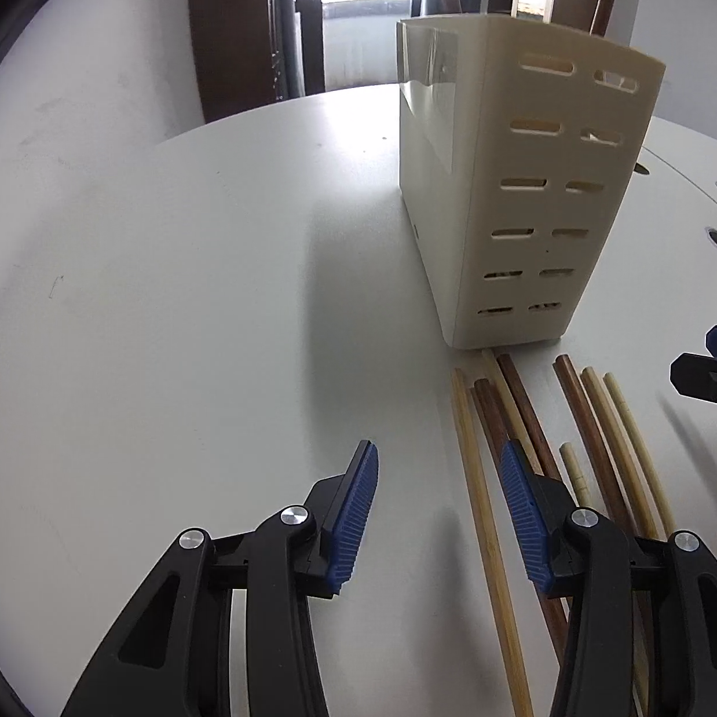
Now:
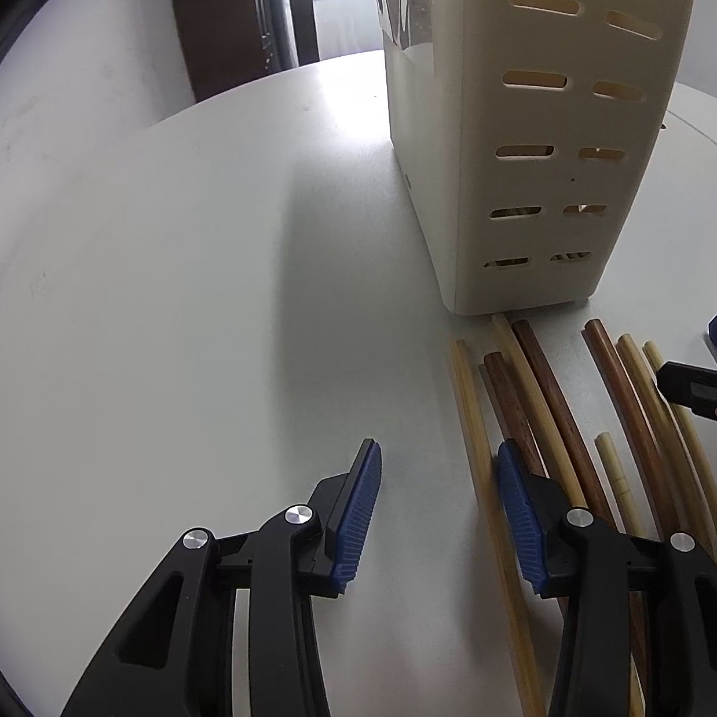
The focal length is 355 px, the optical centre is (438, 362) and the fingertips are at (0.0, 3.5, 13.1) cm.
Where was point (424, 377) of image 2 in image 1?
[424, 398]
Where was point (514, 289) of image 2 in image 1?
[499, 331]
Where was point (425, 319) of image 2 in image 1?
[426, 353]
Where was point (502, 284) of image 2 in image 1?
[490, 327]
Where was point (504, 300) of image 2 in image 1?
[491, 337]
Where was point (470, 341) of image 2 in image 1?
[464, 369]
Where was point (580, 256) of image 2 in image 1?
[554, 304]
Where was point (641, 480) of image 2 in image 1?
[600, 492]
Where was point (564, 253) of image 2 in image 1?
[542, 303]
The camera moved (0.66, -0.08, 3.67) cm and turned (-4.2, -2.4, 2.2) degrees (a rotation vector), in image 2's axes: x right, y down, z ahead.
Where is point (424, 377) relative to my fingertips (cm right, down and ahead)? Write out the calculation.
Match in image 1: (424, 398)
Lens distortion: small
Without the rotation = (424, 398) rotated by (4.2, 2.4, -2.2) degrees = (440, 372)
Parallax in x = 440 - 424 = 16 px
Pixels from centre = 440 - 438 = 2 px
Depth = (focal length * move right - pixels from centre * move ahead) / parallax = (355 * 0.66 - 2 * 3.67) / 16 = (234.3 - 7.34) / 16 = 226.96 / 16 = 14.2 cm
Right of the camera = (x - centre x) * depth / focal length = (424 - 438) * 14.2 / 355 = -0.6 cm
Down from the camera = (y - centre y) * depth / focal length = (377 - 362) * 14.2 / 355 = 0.6 cm
From the fingertips = (right, down, depth) - fingertips = (-0.6, 0.6, 14.2) - (0.0, 3.5, 13.1) = (-0.6, -2.9, 1.1) cm
Would the fingertips close on that exact spot? no
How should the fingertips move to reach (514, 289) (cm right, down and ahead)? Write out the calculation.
Match in image 1: (499, 331)
Lens distortion: too large to triangulate
Depth ~ 13.5 cm
Right of the camera ~ 3.0 cm
Down from the camera ~ -2.9 cm
From the fingertips = (right, down, depth) - fingertips = (3.0, -2.9, 13.5) - (0.0, 3.5, 13.1) = (3.0, -6.4, 0.4) cm
Would the fingertips close on that exact spot? no
